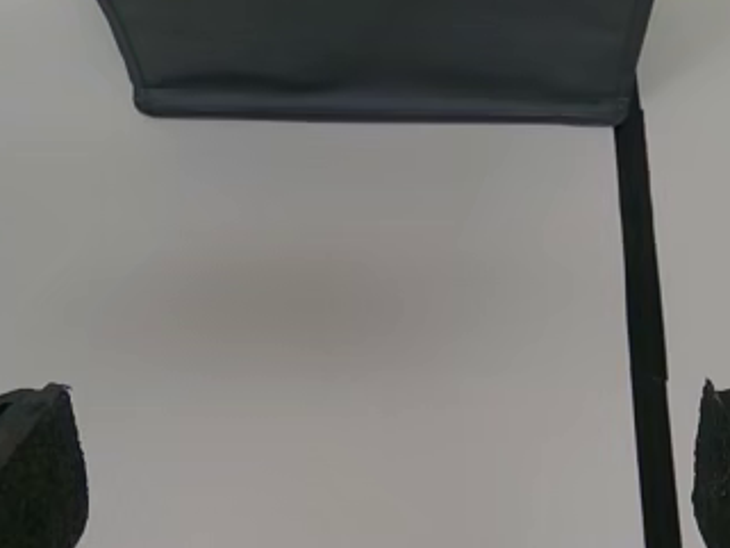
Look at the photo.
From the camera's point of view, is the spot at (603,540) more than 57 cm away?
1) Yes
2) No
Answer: 2)
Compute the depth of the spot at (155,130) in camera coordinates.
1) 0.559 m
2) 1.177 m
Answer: 1)
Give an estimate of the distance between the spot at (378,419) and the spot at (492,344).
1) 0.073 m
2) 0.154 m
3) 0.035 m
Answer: 1)
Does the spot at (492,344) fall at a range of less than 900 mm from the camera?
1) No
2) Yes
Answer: 2)
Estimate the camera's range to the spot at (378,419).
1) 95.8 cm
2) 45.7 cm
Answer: 2)
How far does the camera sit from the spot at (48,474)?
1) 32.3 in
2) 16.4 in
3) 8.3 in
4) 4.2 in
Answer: 4)
